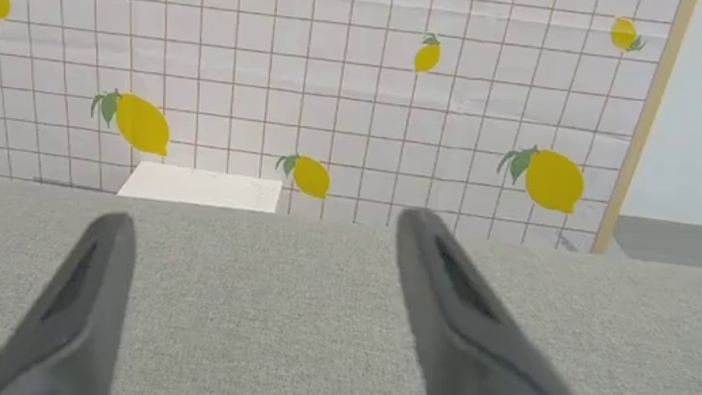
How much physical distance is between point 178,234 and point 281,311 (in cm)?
9.4

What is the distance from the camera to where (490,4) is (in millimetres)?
798

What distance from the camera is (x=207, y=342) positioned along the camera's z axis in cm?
30.6

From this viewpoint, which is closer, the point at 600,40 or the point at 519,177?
the point at 600,40

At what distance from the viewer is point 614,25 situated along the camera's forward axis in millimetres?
808

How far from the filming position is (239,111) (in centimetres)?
85.7

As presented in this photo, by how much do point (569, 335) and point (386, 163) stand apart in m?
0.543

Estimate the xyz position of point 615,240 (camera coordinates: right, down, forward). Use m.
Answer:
(0.371, 0.061, 1.027)

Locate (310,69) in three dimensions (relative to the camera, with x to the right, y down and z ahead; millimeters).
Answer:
(-51, -159, 832)

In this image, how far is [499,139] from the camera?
2.856 feet

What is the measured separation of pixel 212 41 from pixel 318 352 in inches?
23.20

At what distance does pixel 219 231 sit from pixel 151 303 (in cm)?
8.6

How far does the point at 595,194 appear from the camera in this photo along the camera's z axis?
2.952ft

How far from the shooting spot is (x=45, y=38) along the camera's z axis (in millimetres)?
809

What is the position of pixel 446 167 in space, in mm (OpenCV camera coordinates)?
(118, -40, 890)

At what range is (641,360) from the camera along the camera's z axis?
1.165 feet

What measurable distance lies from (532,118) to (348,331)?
592 mm

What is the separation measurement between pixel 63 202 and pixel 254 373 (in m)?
0.200

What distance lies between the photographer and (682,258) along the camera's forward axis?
1134 mm
